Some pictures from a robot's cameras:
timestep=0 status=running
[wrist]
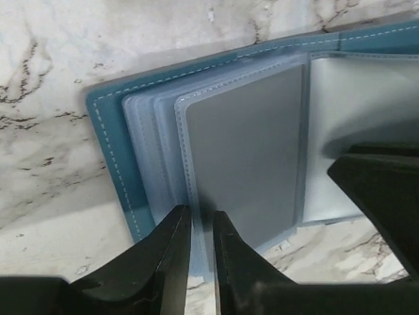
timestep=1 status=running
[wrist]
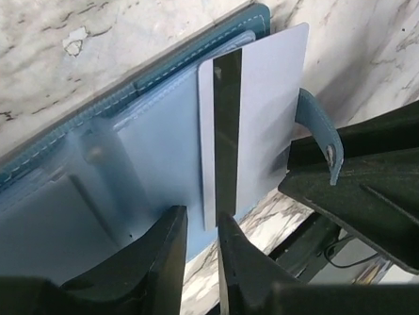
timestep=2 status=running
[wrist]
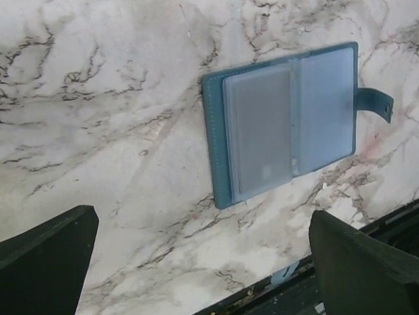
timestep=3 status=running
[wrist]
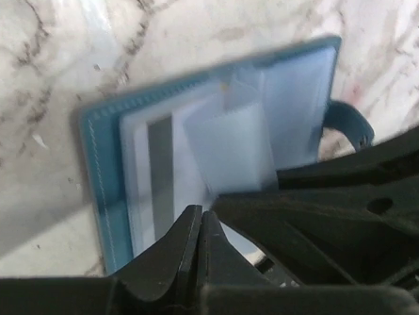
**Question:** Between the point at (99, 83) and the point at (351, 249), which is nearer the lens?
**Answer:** the point at (99, 83)

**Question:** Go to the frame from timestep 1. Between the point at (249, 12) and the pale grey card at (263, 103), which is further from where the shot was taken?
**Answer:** the pale grey card at (263, 103)

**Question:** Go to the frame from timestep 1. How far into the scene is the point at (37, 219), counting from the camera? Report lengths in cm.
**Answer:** about 10.3 centimeters

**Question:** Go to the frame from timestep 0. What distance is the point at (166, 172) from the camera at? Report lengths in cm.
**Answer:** about 14.1 centimeters

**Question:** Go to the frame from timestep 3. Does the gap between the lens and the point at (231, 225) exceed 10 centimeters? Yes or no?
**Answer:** yes

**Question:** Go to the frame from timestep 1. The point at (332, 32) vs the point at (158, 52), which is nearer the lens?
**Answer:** the point at (158, 52)

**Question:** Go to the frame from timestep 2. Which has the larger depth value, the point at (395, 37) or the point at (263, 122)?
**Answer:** the point at (395, 37)

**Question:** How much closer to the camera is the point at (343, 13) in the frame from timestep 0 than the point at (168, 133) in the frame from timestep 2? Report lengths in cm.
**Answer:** 9.4 centimeters

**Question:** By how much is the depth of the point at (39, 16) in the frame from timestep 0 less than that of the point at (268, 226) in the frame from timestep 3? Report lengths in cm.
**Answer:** 5.9 centimeters

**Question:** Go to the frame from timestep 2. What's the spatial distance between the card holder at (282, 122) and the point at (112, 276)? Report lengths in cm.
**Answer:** about 16.9 centimeters

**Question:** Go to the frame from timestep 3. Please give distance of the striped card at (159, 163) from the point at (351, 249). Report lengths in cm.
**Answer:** about 9.4 centimeters

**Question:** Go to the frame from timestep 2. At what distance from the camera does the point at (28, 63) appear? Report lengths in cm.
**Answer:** about 19.2 centimeters

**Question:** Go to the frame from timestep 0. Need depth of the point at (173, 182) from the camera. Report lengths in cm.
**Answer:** about 14.2 centimeters

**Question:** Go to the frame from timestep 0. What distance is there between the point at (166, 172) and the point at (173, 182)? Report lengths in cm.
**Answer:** about 0.4 centimeters

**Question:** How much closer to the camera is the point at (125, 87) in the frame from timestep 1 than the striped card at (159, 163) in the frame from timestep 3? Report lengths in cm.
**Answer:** 5.1 centimeters

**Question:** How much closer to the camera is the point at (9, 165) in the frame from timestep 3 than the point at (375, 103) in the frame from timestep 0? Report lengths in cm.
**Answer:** 3.6 centimeters

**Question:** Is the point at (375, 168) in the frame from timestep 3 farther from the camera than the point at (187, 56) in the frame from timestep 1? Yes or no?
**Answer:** yes

